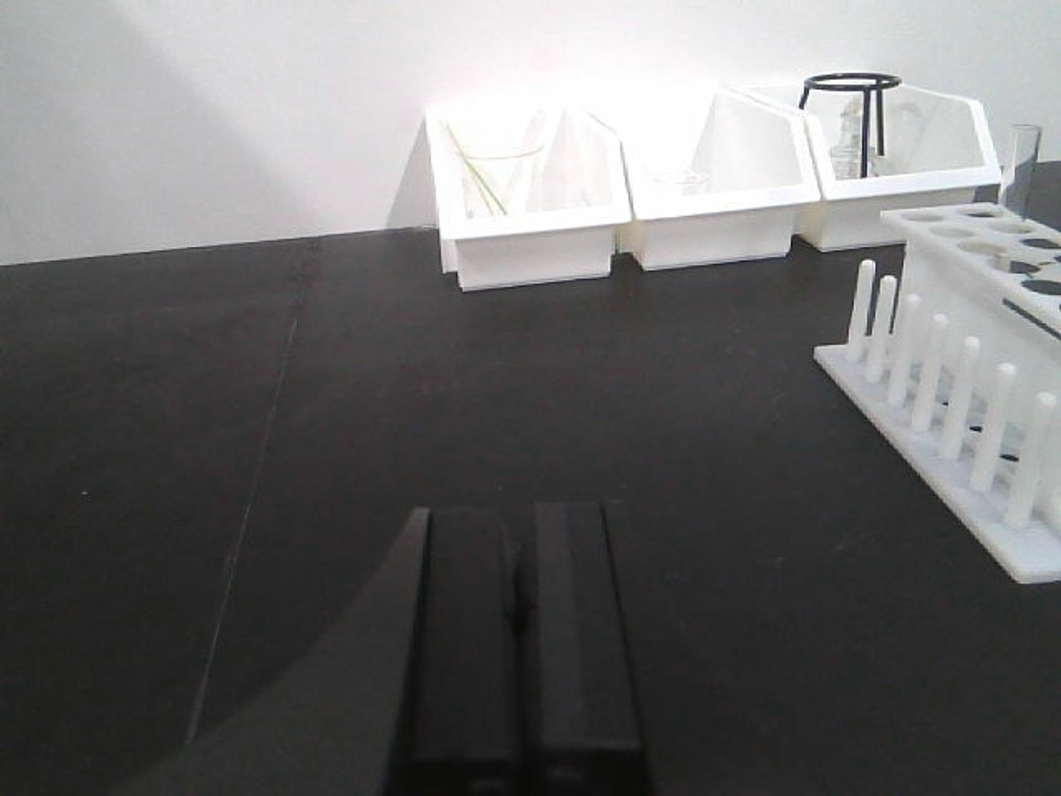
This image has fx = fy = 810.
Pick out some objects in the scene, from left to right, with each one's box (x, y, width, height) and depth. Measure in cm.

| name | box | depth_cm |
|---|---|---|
| white plastic bin | [426, 103, 204, 187] | 82.7 |
| white plastic bin | [593, 90, 226, 180] | 84.5 |
| white plastic bin | [739, 83, 261, 167] | 74.6 |
| white test tube rack | [814, 204, 247, 380] | 42.5 |

